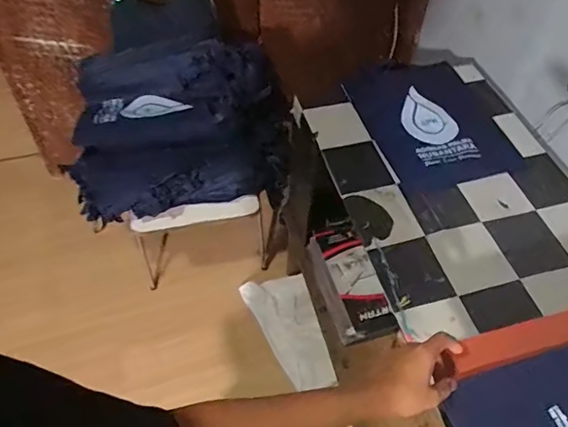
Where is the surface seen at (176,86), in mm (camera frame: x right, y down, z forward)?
(-312, -368, 1413)

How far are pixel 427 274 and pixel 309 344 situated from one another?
0.80 m

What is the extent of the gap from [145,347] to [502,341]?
4.667ft

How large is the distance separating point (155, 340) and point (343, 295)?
0.83 m

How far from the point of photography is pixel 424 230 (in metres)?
0.98

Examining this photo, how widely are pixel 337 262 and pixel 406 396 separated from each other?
837 mm

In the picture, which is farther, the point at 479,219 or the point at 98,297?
the point at 98,297

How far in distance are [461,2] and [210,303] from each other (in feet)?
4.32

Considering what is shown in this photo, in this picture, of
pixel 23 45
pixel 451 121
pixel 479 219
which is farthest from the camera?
pixel 23 45

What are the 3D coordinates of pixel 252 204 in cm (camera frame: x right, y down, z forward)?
(-9.7, -2.8, 147.1)

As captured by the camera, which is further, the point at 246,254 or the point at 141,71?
the point at 246,254

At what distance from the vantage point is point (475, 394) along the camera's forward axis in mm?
619

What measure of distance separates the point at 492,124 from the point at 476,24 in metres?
0.41

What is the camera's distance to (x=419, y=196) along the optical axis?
105.3 cm

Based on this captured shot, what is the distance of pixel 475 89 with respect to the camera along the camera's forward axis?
128.5 centimetres

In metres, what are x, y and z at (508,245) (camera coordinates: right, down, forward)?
(0.445, 0.063, 0.953)

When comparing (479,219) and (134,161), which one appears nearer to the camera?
(479,219)

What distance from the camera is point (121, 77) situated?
1.42 metres

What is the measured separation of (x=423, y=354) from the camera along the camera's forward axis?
1.870 feet

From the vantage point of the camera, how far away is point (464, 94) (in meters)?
1.27

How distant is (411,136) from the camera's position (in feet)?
3.67

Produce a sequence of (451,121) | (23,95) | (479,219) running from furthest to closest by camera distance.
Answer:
(23,95) > (451,121) > (479,219)

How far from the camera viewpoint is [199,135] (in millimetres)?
1378
